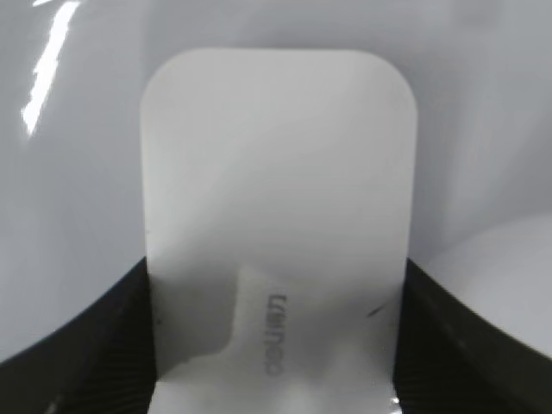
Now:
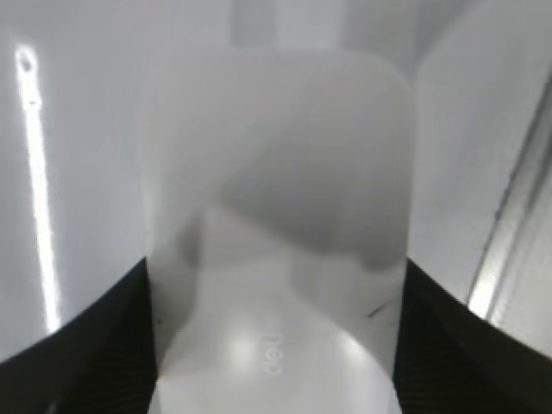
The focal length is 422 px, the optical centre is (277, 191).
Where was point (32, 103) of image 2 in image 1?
hidden
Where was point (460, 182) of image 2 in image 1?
out of view
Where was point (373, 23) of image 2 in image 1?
out of view
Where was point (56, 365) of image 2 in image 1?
on the gripper
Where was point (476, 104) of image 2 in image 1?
out of view
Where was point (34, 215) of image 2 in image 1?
out of view
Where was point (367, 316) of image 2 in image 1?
moved
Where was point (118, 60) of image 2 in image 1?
out of view
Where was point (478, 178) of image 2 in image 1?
out of view
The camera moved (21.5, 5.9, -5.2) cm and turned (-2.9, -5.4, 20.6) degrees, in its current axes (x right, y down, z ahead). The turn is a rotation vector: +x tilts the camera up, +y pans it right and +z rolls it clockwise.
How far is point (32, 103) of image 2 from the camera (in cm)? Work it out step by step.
Match in image 1: hidden, so can't triangulate
Depth by eye ≈ 18.9 cm
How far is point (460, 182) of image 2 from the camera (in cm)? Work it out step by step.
Match in image 1: out of view, so can't triangulate
Depth by eye ≈ 18.9 cm
